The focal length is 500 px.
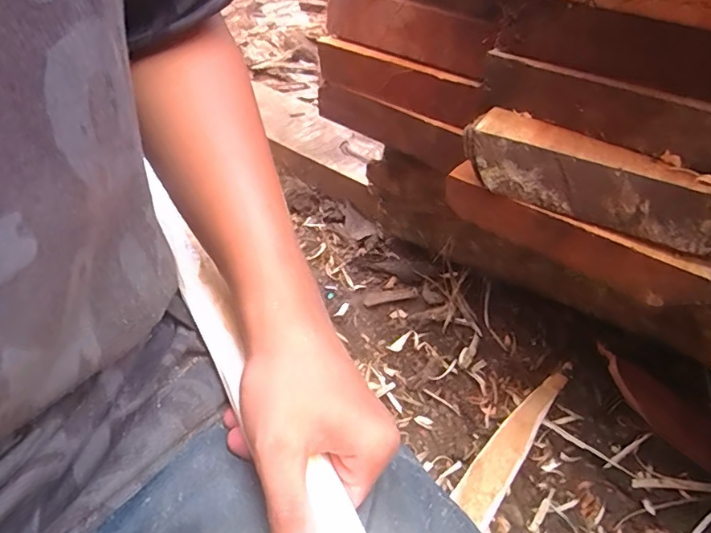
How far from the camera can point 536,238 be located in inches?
14.92

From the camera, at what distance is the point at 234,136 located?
11.98 inches

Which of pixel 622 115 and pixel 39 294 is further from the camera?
pixel 622 115

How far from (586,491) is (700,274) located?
258 millimetres

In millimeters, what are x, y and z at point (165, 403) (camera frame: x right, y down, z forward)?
(-95, 69, 263)

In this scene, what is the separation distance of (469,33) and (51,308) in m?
0.356

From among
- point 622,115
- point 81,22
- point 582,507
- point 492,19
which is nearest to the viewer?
point 81,22

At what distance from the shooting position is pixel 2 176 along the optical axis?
18.1cm

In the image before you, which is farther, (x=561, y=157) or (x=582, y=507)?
(x=582, y=507)

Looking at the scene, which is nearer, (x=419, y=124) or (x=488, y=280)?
(x=419, y=124)

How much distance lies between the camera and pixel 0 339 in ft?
0.597

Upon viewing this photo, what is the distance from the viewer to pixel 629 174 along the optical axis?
1.034 feet

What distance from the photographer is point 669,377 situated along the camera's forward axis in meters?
0.498

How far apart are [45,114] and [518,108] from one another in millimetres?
318

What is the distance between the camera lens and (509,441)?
1.557ft

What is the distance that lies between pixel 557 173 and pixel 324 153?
0.473 meters

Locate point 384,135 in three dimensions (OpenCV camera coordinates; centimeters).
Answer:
(3.1, -13.4, 51.3)

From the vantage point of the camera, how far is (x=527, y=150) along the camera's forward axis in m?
0.354

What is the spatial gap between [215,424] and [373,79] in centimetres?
35.2

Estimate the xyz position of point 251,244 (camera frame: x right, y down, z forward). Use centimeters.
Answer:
(-5.6, -1.2, 27.9)

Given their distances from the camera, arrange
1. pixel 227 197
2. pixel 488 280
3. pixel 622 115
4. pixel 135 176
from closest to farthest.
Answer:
pixel 135 176
pixel 227 197
pixel 622 115
pixel 488 280

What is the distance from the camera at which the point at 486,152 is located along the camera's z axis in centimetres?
37.0

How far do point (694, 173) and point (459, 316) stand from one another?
316 millimetres
